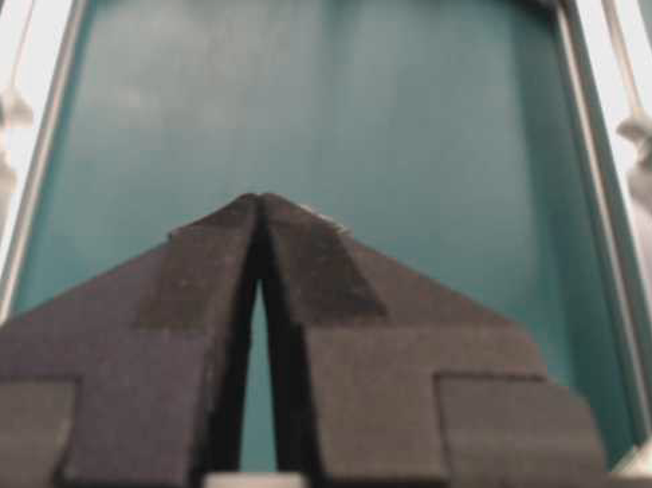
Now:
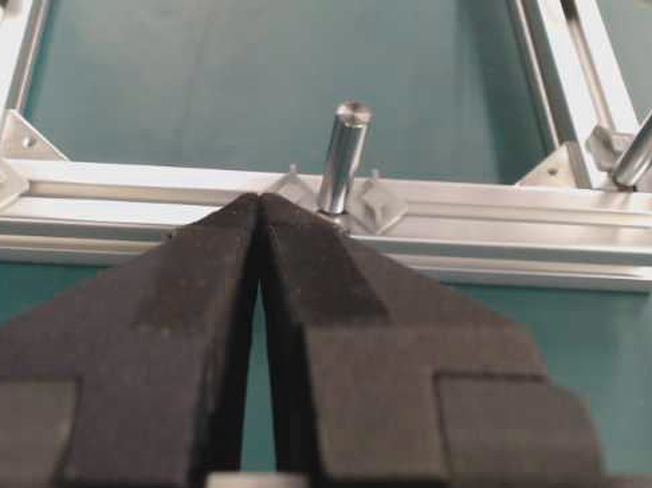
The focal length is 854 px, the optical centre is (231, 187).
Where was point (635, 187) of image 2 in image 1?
out of view
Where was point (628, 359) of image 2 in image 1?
out of view
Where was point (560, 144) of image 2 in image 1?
out of view
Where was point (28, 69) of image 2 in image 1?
[5, 312]
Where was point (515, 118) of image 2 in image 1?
[598, 379]
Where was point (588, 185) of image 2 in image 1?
out of view
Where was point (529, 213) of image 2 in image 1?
out of view
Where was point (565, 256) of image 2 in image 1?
out of view
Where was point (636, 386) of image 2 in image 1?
out of view
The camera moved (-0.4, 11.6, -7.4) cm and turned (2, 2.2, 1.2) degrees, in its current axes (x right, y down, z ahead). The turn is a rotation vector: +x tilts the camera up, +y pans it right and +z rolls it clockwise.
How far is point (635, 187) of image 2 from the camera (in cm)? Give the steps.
In image 1: out of view, so can't triangulate
Depth by eye ≈ 35.1 cm
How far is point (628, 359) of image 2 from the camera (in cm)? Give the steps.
In image 1: out of view, so can't triangulate
Depth by eye ≈ 32.9 cm
